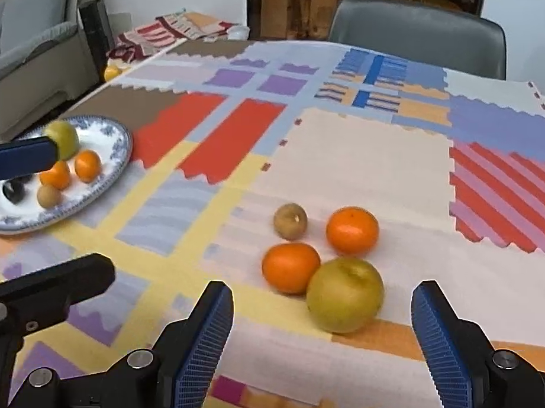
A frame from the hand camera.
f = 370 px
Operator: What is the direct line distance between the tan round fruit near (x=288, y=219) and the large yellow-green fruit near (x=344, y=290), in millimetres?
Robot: 90mm
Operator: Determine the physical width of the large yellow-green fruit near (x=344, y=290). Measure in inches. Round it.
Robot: 2in
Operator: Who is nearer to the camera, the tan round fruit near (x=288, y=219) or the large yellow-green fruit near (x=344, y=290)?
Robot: the large yellow-green fruit
